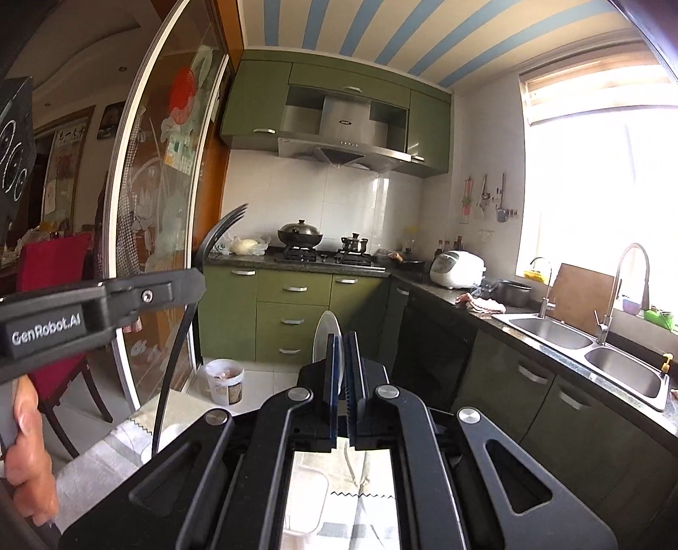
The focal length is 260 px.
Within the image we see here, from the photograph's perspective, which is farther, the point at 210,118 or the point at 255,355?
the point at 255,355

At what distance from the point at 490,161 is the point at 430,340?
1.285 m

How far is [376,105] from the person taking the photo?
1.680m

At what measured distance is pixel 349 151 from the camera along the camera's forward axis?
163.5cm

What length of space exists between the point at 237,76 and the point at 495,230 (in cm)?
206.8

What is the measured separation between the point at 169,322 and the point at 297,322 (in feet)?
2.648

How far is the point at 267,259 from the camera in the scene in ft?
5.339

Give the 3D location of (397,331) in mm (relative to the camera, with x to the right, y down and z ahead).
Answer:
(371, 319, 1562)

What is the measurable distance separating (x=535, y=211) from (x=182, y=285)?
1.735 m

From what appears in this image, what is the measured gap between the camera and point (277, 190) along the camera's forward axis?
6.470ft

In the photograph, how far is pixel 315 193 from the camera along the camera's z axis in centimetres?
203.8

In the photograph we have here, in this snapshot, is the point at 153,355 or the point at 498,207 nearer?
the point at 153,355

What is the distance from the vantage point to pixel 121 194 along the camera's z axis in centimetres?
59.8

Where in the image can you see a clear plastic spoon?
[326,334]

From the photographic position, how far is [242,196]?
1.925 metres

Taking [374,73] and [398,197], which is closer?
[374,73]

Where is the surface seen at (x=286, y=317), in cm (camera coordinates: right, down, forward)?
(-32.1, 24.4, 163.7)

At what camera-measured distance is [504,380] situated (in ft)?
2.300
